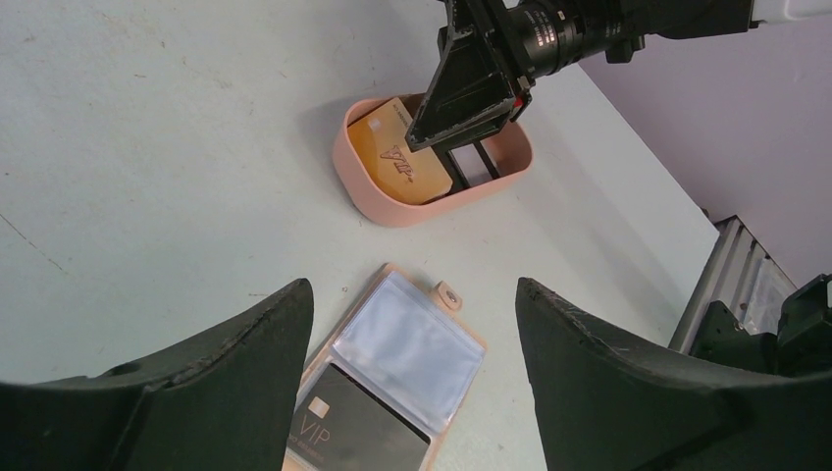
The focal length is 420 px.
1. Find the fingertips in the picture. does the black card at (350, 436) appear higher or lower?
In the picture, the black card at (350, 436) appears lower than the fingertips.
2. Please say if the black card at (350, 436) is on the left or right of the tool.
Should be left.
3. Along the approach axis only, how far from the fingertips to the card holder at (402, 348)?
Around 4.5 centimetres to go.
